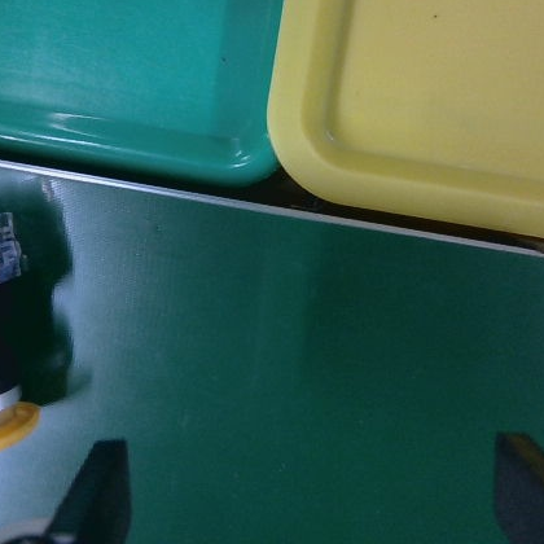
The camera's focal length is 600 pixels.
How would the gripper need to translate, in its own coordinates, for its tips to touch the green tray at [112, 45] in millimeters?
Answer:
Left by 80 mm / up by 129 mm / forward by 127 mm.
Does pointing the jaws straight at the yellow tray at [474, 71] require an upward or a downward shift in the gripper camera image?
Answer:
Up.
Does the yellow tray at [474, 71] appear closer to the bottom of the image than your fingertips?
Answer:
No.
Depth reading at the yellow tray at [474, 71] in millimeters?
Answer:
263 mm.
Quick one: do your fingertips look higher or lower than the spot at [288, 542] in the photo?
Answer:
Higher.
